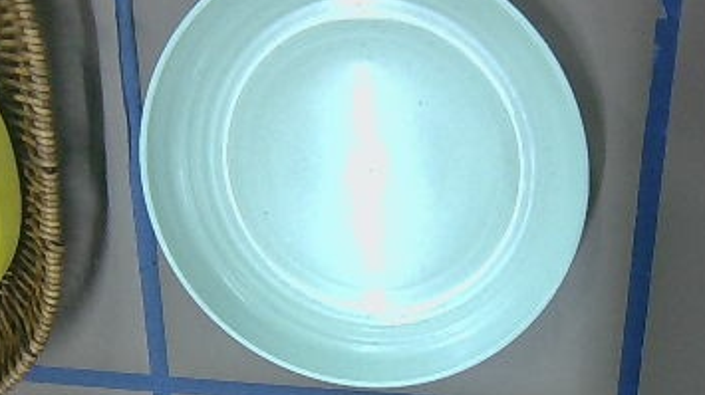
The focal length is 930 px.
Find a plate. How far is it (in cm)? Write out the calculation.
Location: (366, 177)
Edges: (141, 163), (586, 163)
Size in the image = 586 - 141 = 445 px
Actual size ≈ 19.6 cm
Distance from the camera = focal length * actual size / size in the image = 930 * 19.6 / 445 = 41.0 cm
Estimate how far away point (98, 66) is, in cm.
42.3
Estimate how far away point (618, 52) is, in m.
0.40
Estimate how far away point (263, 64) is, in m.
0.40
